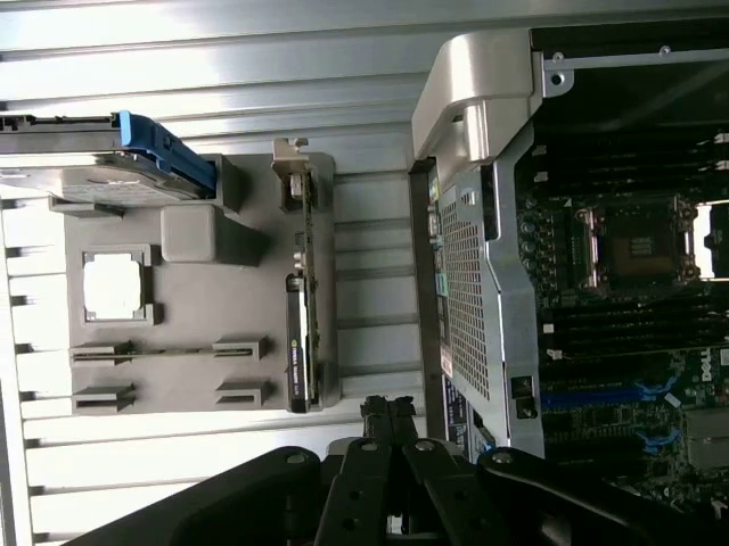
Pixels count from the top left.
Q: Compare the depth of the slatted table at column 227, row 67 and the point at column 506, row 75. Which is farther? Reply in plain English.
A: As for the slatted table at column 227, row 67 and the point at column 506, row 75, the farther away is the slatted table at column 227, row 67.
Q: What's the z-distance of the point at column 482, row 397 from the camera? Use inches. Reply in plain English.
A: Relative to the camera, the point at column 482, row 397 sits at a depth of 9.6 inches.
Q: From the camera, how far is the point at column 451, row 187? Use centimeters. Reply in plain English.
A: Along the camera's viewing axis, the point at column 451, row 187 is 28.3 centimeters out.
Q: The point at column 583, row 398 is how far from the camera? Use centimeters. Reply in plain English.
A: The estimated depth of the point at column 583, row 398 from the camera is 35.7 centimeters.
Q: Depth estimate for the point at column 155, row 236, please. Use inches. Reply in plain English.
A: Relative to the camera, the point at column 155, row 236 sits at a depth of 14.3 inches.
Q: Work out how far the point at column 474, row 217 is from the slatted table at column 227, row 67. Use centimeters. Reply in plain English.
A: Between the point at column 474, row 217 and the slatted table at column 227, row 67, the distance is 26.5 centimeters.
